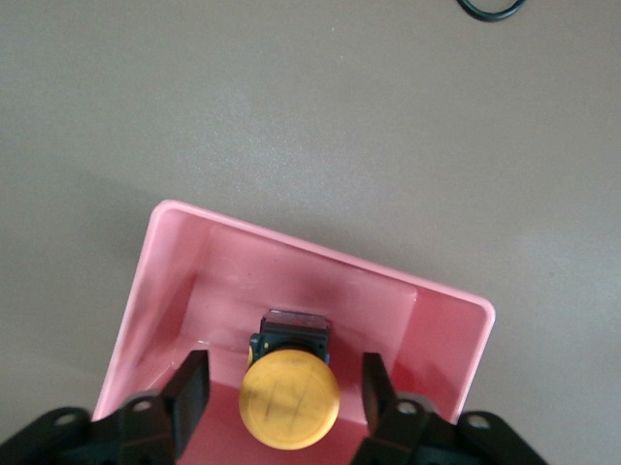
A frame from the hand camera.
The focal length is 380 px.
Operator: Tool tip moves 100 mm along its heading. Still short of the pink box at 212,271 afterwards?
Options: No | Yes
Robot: No
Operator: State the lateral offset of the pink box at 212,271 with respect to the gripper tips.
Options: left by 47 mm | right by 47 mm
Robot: left by 47 mm
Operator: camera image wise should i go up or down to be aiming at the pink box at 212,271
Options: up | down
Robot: up
